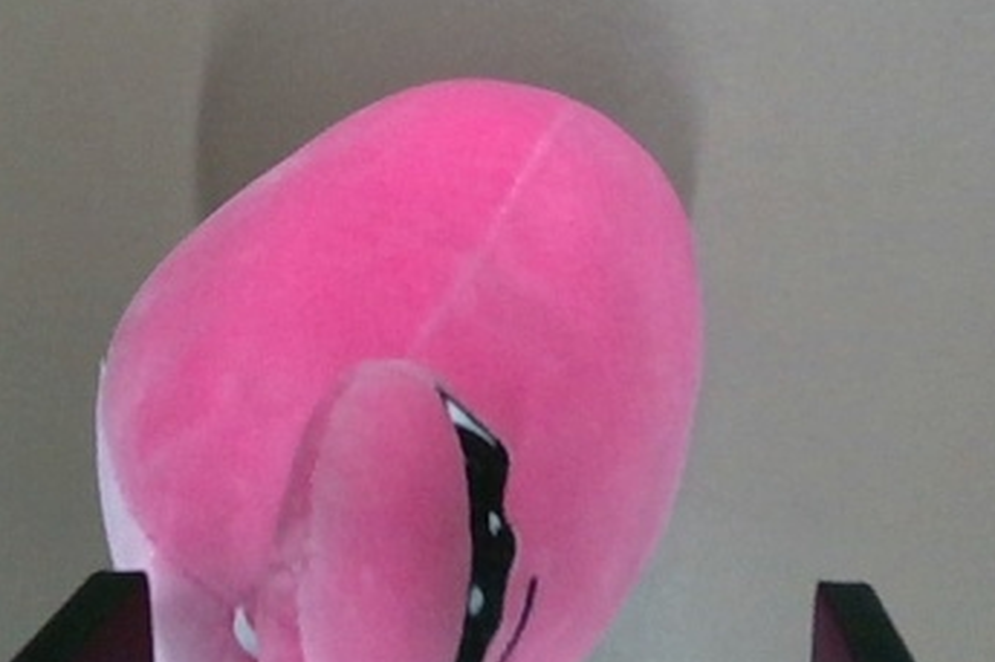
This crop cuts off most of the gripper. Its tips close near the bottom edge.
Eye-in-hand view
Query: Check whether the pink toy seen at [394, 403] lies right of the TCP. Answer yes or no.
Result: No
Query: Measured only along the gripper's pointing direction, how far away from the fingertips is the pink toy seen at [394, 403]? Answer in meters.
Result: About 0.005 meters.
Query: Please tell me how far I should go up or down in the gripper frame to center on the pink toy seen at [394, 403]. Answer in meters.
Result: Up: 0.036 meters.
